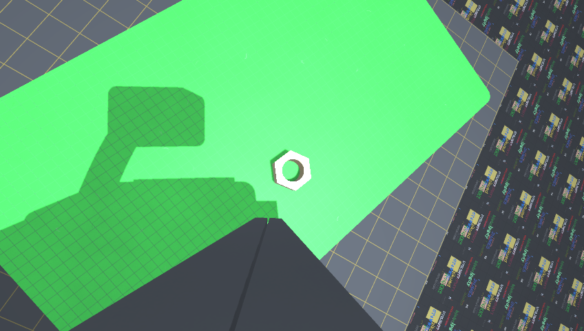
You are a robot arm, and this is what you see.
The straight-line distance between the gripper tips and the nut is 12.2 centimetres.
In the tool frame, the up-or-down offset from the tool line to the spot at (6, 11) is 11.7 centimetres up.
The forward distance from the fingertips along the approach axis to the spot at (293, 43) is 18.2 centimetres.
Horizontally, the spot at (0, 321) is offset from the gripper to the left.
To bring the tool in line with the spot at (6, 11), nudge it left.
To line the gripper up with the spot at (293, 43), it needs to move 1.0 centimetres to the right.
The vertical component of the spot at (0, 321)'s offset from the gripper axis, in the wrist image, is 10.8 centimetres down.
